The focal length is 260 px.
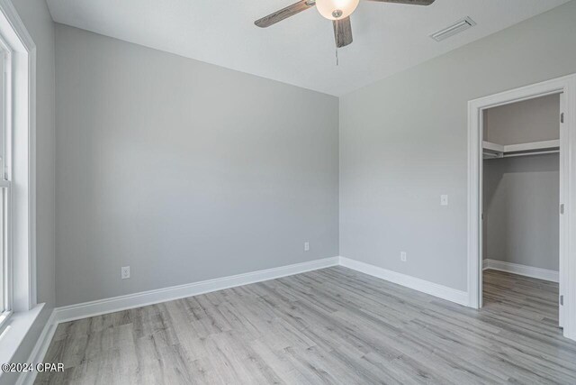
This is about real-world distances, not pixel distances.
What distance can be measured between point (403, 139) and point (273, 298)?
258 cm

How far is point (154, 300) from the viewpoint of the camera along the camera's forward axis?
2.87m

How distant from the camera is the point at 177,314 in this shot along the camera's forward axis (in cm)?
263

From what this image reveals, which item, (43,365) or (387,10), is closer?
(43,365)

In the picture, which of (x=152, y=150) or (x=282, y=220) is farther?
(x=282, y=220)

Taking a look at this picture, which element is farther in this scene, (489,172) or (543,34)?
(489,172)

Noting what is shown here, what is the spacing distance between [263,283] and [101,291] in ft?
5.84

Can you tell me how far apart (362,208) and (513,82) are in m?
2.23

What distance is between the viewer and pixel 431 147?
3.14 metres

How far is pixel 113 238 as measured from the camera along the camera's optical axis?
2664 millimetres

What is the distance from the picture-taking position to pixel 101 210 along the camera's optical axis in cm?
261

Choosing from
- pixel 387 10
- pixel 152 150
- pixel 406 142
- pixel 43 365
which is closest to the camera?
pixel 43 365

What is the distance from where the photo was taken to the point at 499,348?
2025mm

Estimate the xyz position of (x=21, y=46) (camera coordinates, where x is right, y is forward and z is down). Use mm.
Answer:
(-1667, 1644, -911)

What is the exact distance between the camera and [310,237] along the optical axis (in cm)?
407

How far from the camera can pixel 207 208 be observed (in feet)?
10.5

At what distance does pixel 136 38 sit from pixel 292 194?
258 centimetres

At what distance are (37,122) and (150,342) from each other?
186cm

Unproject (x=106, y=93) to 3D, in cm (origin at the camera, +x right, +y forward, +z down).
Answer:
(-182, 265, -100)

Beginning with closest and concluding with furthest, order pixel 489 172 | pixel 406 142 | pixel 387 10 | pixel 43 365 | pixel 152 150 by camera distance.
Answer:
pixel 43 365
pixel 387 10
pixel 152 150
pixel 406 142
pixel 489 172

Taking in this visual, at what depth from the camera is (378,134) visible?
148 inches

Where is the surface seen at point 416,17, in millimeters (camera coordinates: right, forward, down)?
(1141, 2342, -1554)

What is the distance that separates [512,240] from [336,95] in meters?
3.42
